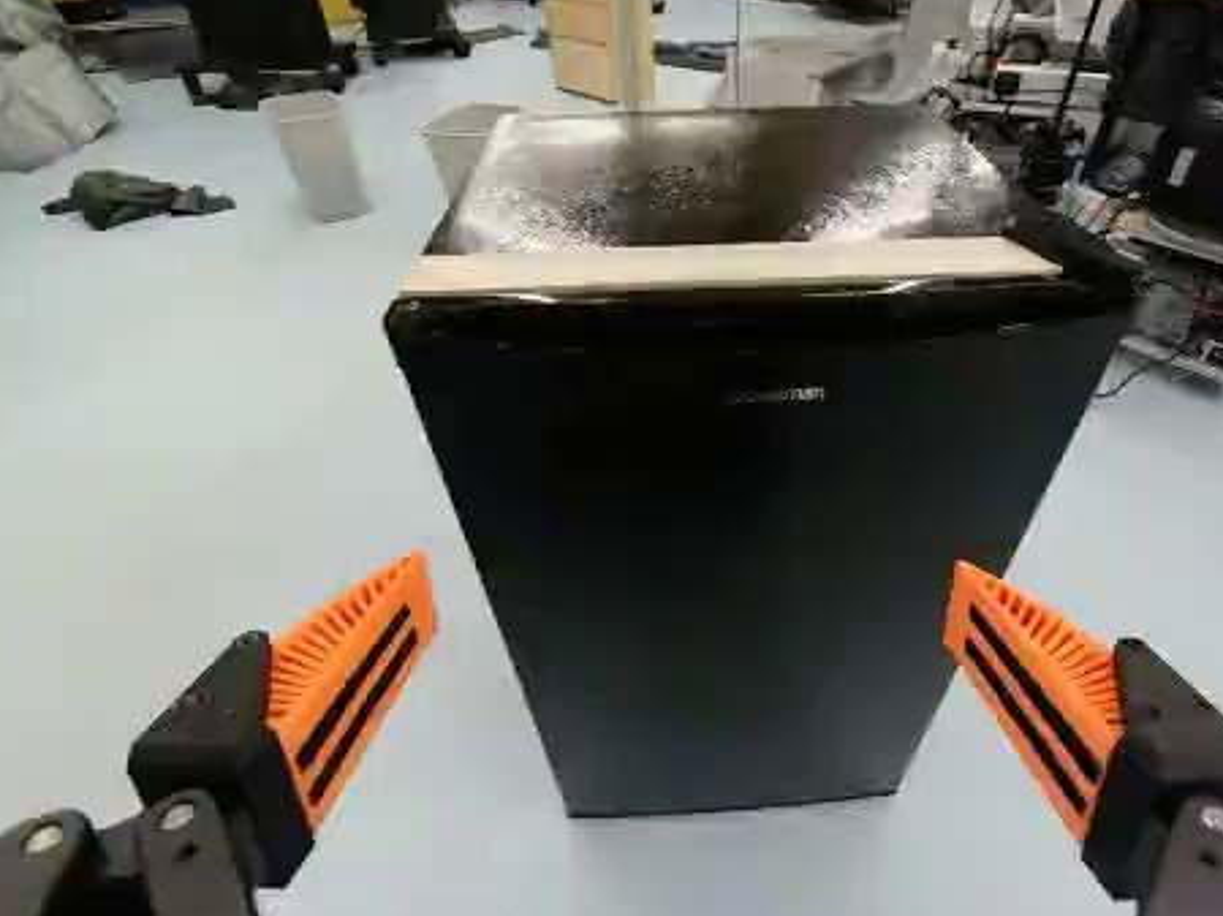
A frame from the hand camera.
> Give an estimate of the overall length of the fridge. Give it in cm. Digits only.
88.9
> Does the fridge stretch wider than 30 cm?
yes
> In the actual world, the fridge is how far from the pale strip, in cm? Digits only.
23.2
